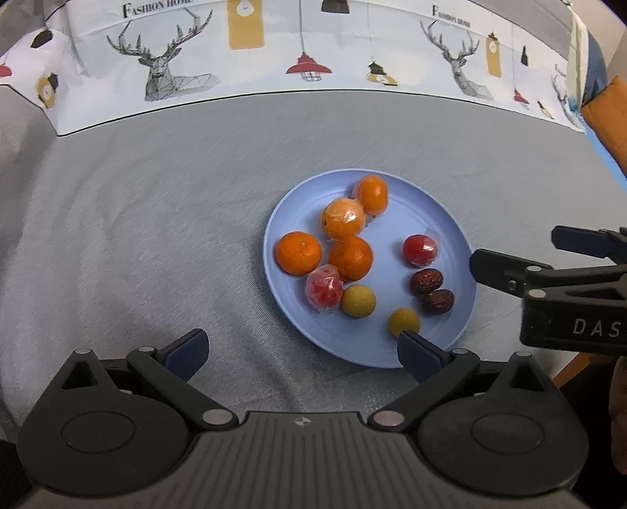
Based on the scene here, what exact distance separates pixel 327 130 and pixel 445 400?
0.36 m

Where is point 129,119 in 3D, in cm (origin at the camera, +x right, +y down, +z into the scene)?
(-26.0, -21.0, 33.5)

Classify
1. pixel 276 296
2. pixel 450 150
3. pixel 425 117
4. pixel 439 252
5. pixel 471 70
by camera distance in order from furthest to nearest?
pixel 471 70, pixel 425 117, pixel 450 150, pixel 439 252, pixel 276 296

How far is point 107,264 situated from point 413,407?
0.28 metres

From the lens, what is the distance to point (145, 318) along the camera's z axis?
0.703 feet

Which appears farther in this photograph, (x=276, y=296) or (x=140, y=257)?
(x=140, y=257)

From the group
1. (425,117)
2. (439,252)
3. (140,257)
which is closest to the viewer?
(140,257)

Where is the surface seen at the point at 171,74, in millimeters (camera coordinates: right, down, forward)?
(-224, -311, 375)

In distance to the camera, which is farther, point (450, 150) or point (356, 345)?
point (450, 150)

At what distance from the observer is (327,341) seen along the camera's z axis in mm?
217

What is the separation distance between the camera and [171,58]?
368mm

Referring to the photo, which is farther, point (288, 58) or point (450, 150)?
point (288, 58)

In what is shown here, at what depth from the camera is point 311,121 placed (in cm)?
36.2

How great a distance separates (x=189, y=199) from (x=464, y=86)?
625 mm

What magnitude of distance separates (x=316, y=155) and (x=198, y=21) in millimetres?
354

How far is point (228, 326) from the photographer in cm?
22.0

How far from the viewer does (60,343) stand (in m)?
0.19

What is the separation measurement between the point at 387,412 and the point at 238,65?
51.6 centimetres

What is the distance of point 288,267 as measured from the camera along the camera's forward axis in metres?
0.24

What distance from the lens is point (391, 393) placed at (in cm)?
20.6

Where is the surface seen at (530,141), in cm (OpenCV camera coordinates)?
(48.6, -25.8, 45.1)

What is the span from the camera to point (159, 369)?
7.8 centimetres

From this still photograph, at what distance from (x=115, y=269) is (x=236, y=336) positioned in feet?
0.44
